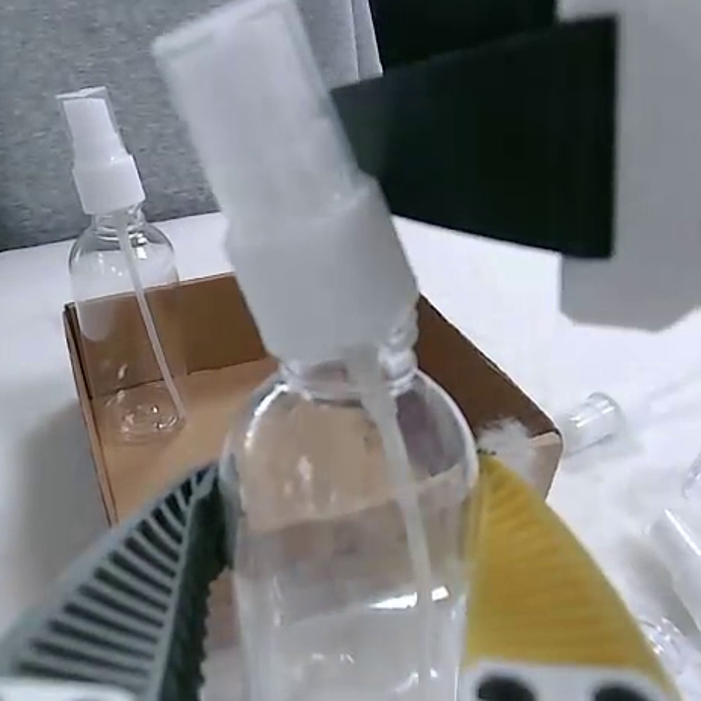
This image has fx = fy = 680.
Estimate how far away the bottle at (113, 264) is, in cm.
26.2
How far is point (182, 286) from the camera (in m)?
0.317
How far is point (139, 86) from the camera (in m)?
0.437
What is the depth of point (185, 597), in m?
0.092
